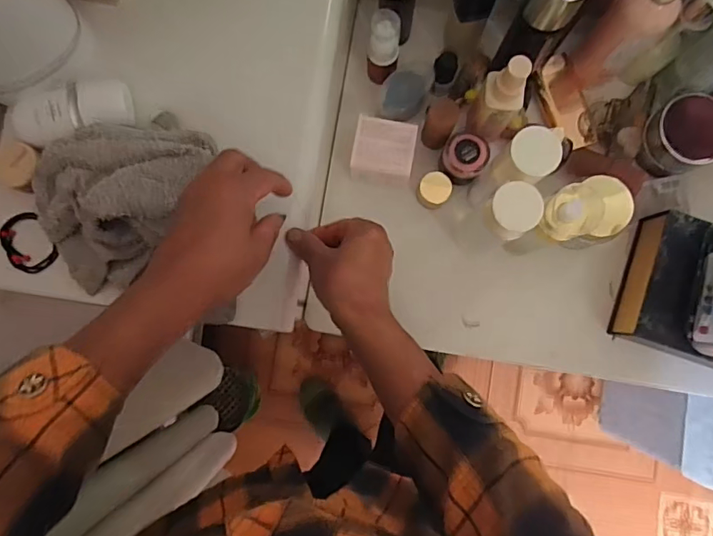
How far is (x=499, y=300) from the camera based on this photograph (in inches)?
21.76

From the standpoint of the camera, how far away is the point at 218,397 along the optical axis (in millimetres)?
1173

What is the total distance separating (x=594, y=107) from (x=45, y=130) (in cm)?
54.5

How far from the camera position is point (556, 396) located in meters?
1.249

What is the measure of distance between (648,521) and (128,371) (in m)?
1.370

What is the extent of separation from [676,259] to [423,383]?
32.6cm

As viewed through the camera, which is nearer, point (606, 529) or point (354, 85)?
point (354, 85)

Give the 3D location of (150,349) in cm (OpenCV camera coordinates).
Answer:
(-12.7, 5.0, 31.1)

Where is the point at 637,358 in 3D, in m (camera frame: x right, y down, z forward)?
(0.308, 0.099, 0.543)

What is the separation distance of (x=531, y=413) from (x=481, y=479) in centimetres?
103.1

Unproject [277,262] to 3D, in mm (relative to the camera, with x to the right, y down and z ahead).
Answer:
(-71, -5, 455)

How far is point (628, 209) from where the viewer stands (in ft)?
1.583

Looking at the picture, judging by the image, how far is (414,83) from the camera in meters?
0.534

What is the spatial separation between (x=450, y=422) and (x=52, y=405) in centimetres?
23.8

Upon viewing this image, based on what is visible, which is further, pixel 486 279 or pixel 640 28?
pixel 486 279

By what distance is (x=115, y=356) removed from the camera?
0.294m

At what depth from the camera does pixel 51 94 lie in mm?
443

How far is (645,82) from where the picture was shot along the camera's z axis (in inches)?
21.68

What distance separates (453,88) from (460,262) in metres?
0.195

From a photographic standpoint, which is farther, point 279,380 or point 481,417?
point 279,380

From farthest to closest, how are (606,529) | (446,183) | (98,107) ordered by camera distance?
(606,529)
(446,183)
(98,107)

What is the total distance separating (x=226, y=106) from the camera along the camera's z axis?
509 mm

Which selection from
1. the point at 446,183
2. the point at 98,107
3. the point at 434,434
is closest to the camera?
the point at 434,434
